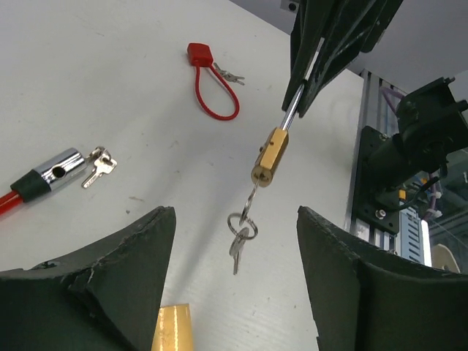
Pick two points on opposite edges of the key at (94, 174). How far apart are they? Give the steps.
Physical size ≈ 4.0 cm
Edges: (83, 187), (110, 157)
Size in the image = √((110 − 83)² + (187 − 157)²) = 40 px
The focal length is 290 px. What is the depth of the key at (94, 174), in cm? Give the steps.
Distance from the camera = focal length × physical size / size in the image = 290 × 4.0 / 40 = 29.0 cm
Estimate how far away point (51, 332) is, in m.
0.058
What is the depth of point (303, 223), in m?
0.132
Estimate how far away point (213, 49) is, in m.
0.472
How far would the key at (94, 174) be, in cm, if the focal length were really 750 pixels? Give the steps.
Distance from the camera = focal length × physical size / size in the image = 750 × 4.0 / 40 = 75.0 cm
